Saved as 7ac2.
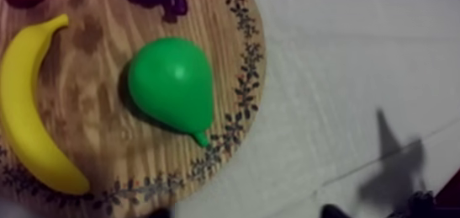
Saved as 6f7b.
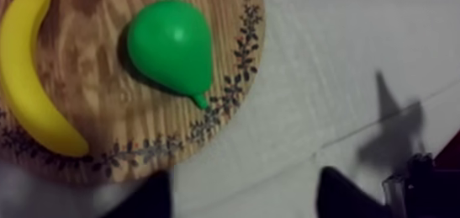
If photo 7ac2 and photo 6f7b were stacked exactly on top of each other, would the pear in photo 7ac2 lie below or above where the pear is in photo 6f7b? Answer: Below
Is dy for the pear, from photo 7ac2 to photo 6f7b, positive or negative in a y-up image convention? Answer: Positive
